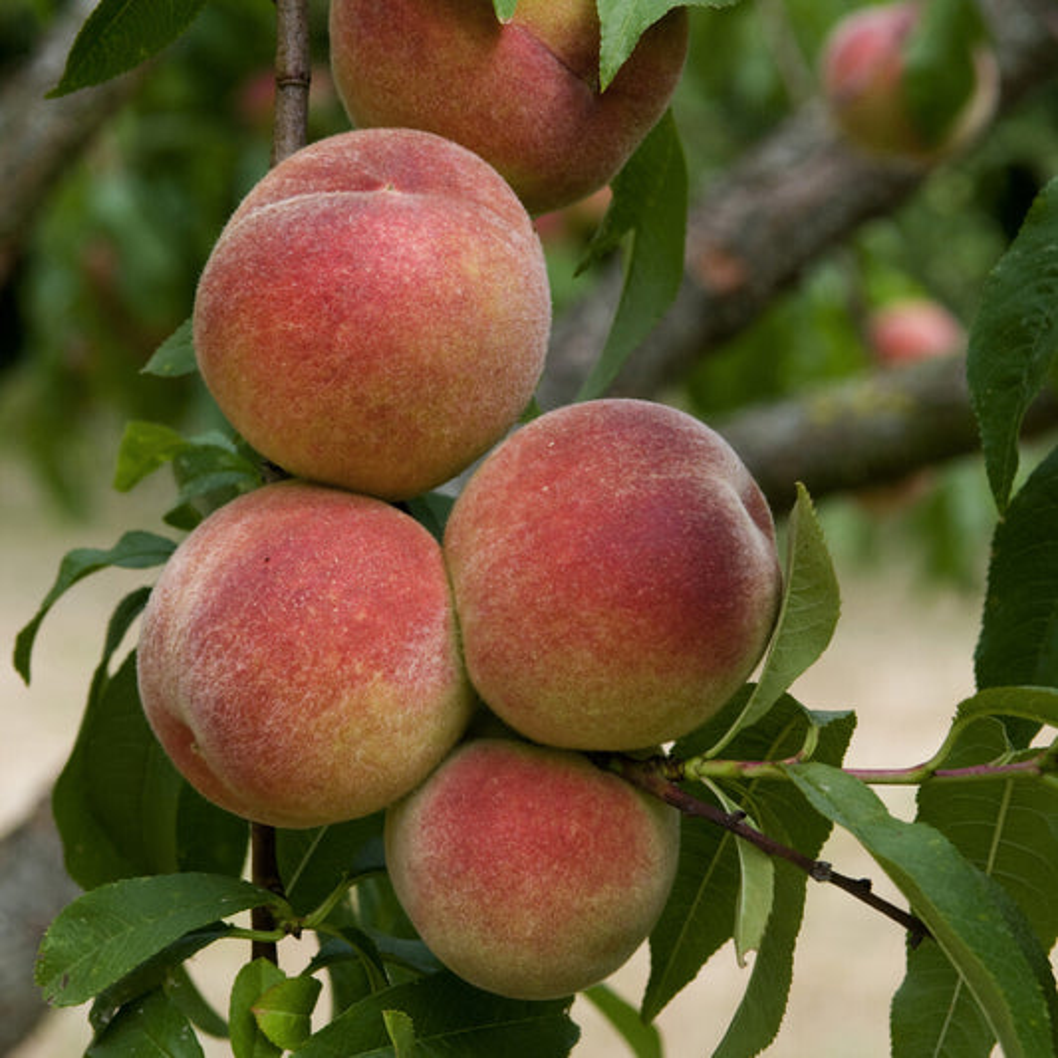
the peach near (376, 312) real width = 0.072 meters
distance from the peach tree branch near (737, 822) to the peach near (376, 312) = 0.121 meters
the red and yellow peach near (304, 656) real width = 0.066 meters
